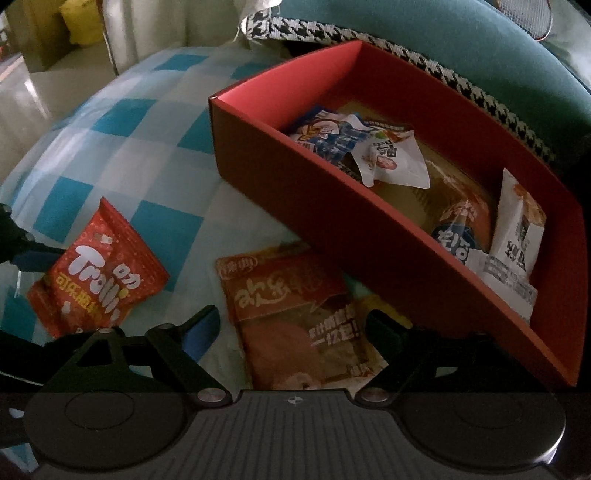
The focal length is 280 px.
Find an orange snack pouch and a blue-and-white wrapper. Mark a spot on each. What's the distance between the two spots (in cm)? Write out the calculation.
Orange snack pouch: pixel (296, 317), depth ≈ 14.6 cm
Blue-and-white wrapper: pixel (332, 140), depth ≈ 18.3 cm
Gap in the image plane ≈ 11.6 cm
Depth gap = 18.3 - 14.6 = 3.7 cm
Distance = √(gap in the image plane² + depth gap²) = √(11.6² + 3.7²) = 12.2 cm
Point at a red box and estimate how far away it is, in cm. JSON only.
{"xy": [332, 221], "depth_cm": 14.3}
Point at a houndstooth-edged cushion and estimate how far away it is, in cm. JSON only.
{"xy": [480, 92], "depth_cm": 19.6}
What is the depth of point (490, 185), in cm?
22.3
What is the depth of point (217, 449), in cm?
3.9
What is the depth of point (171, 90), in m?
0.234
